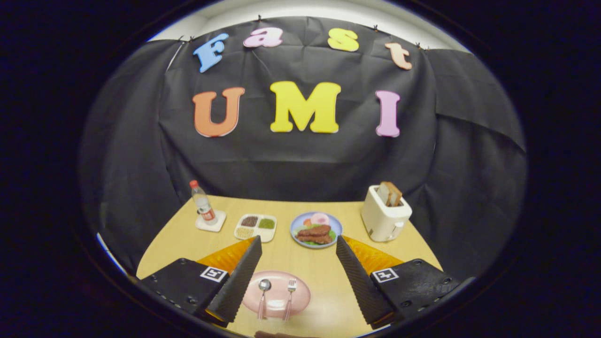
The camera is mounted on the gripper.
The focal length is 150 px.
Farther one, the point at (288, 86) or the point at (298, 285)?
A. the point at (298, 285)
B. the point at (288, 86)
B. the point at (288, 86)
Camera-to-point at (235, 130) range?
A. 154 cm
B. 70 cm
B. 70 cm
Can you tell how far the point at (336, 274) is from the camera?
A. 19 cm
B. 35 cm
B. 35 cm
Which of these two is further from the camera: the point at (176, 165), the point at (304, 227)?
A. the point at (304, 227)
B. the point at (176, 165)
B. the point at (176, 165)
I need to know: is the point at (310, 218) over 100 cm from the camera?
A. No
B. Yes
A. No
